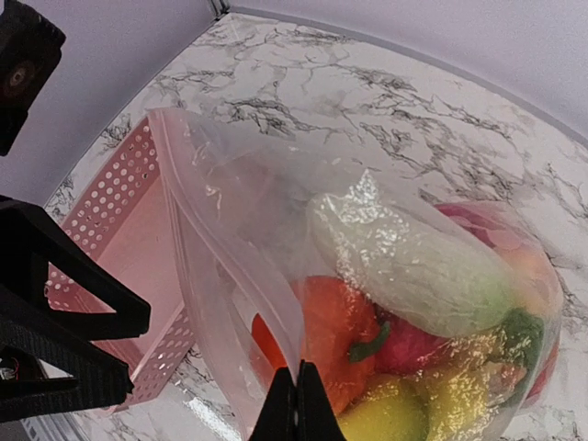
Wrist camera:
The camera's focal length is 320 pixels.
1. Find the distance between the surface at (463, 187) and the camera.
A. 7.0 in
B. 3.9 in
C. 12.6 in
C
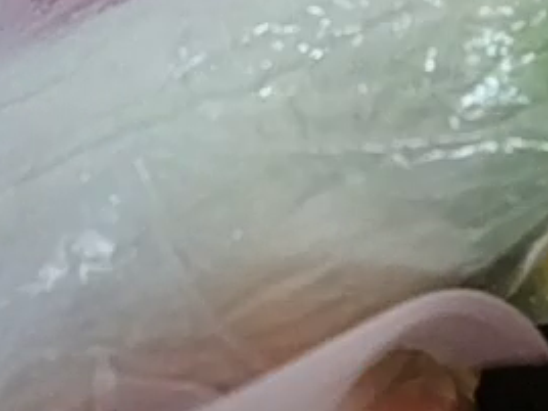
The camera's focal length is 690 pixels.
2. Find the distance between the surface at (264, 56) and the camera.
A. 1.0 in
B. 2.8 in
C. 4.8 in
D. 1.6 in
B
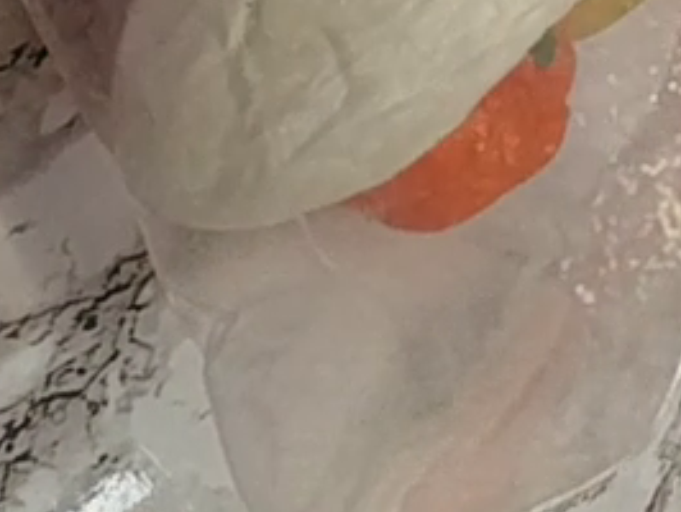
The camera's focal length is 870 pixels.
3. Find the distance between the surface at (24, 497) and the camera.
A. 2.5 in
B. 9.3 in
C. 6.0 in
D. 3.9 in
C
